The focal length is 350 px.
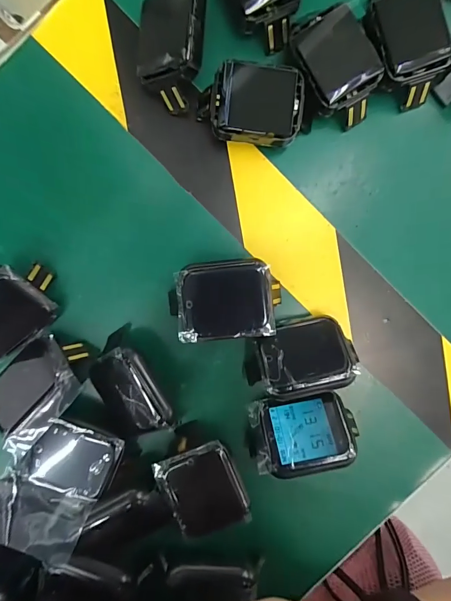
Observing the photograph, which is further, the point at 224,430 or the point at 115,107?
the point at 224,430

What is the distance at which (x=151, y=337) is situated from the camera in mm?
179

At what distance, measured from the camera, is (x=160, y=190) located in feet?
0.568

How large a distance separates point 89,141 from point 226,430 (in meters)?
0.163

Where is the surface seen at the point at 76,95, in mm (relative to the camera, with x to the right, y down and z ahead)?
(-71, -98, 167)

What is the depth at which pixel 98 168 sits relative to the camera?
0.562 ft

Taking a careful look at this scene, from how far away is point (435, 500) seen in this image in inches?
39.96

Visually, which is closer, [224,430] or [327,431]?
[327,431]

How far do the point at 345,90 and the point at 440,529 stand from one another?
1246 mm

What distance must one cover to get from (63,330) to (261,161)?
0.421 feet

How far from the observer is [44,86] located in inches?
6.57

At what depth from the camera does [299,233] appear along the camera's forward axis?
0.177 metres

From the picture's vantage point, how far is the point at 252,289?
0.536 ft

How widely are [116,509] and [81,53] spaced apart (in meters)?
0.213

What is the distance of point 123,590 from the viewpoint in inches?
6.41

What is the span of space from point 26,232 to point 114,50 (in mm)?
98

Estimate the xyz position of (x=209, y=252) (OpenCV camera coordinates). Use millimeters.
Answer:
(-8, -24, 177)

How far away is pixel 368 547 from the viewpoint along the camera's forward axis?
1.081 feet

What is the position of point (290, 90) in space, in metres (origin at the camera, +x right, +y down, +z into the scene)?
(0.029, -0.094, 0.156)

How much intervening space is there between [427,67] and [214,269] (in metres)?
0.134
